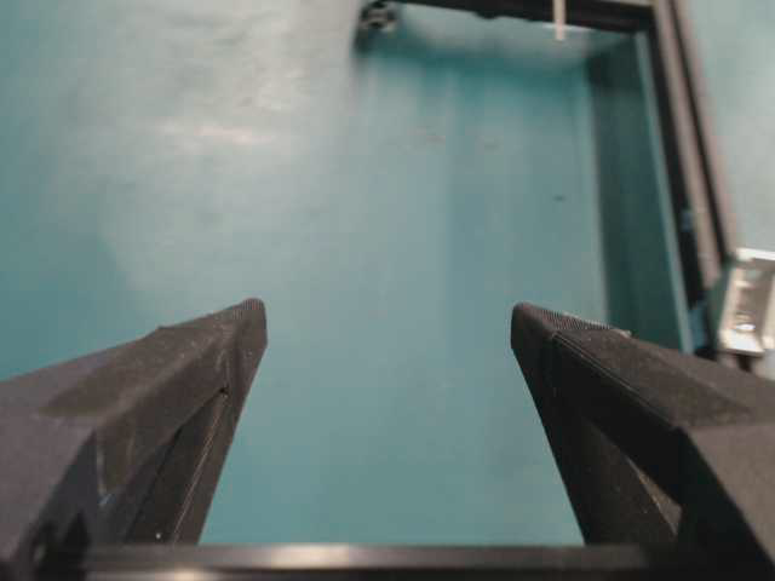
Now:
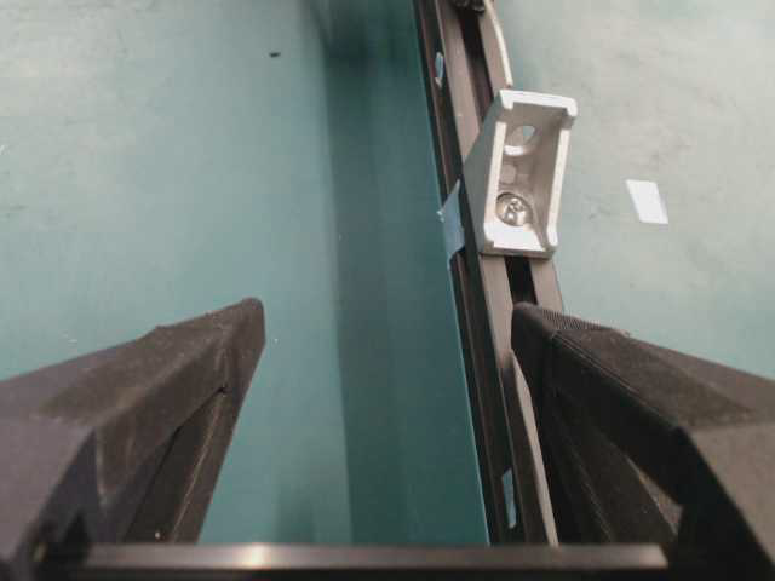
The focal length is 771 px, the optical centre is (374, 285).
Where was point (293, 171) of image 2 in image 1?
[576, 282]
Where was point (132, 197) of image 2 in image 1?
[474, 295]
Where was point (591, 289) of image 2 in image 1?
out of view
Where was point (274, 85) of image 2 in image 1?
[560, 219]
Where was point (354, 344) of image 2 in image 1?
hidden
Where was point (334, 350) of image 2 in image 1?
hidden
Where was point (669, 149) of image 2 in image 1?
out of view
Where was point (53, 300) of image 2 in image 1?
[433, 358]
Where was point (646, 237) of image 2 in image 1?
out of view
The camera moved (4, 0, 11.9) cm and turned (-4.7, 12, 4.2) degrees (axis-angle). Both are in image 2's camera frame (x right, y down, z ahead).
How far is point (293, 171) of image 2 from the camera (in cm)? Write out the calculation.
Same point in image 1: (576, 282)
Lens distortion: small
With the camera's turn undone = (576, 282) rotated by (4.7, -12, -4.2) degrees = (408, 211)
Disparity in x = 408 - 293 = 115 px
Pixels from centre = 408 - 374 = 34 px
Depth = (focal length * move right - pixels from centre * move ahead) / disparity = (771 * 4 - 34 * 11.9) / 115 = (3084 - 404.6) / 115 = 2679.4 / 115 = 23.3 cm
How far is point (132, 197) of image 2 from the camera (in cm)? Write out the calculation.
Same point in image 1: (474, 295)
Lens distortion: small
With the camera's turn undone = (474, 295) rotated by (4.7, -12, -4.2) degrees = (310, 230)
Disparity in x = 310 - 132 = 178 px
Pixels from centre = 310 - 374 = -64 px
Depth = (focal length * move right - pixels from centre * move ahead) / disparity = (771 * 4 - (-64) * 11.9) / 178 = (3084 - (-761.6)) / 178 = 3845.6 / 178 = 21.6 cm
